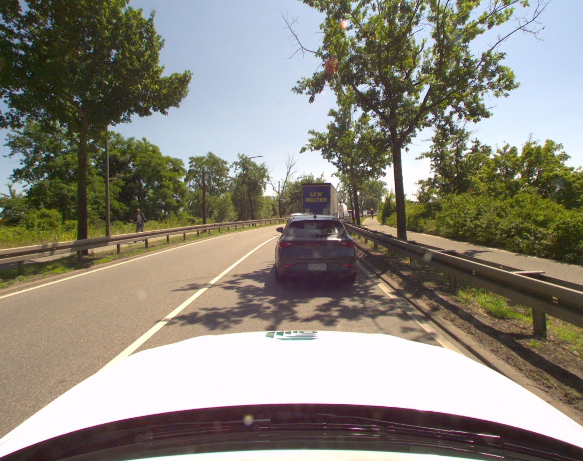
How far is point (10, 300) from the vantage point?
5.75 metres

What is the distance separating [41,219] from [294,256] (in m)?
22.3

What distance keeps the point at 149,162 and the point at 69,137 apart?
25.5m

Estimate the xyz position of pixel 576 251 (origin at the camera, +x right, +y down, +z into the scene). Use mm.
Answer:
(6677, 471, 7644)

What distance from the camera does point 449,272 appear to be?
494cm

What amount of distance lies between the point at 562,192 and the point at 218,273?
530 inches

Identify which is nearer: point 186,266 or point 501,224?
point 186,266

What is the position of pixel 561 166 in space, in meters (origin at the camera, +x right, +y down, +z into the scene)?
(11.77, -2.79, 13.97)

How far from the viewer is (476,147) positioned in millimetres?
24642

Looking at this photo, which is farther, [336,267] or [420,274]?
[420,274]

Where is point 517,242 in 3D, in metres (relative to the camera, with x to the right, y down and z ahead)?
(6.27, 0.29, 9.01)

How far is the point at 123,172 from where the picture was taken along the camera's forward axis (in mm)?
35926

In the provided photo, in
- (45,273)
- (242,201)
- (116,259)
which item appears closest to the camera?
(45,273)

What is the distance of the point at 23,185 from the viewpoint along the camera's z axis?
2640 centimetres

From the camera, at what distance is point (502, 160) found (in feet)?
46.1

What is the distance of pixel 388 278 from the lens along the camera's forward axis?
22.6 ft

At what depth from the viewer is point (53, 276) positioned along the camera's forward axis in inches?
304

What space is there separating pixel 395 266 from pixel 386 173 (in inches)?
591

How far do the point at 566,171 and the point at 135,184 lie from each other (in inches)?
1504

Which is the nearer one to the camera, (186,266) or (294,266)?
(294,266)

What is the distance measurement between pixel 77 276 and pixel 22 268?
6.66ft

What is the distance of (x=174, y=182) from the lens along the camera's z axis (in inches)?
1506

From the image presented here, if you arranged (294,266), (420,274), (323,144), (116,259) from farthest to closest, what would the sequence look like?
(323,144), (116,259), (420,274), (294,266)
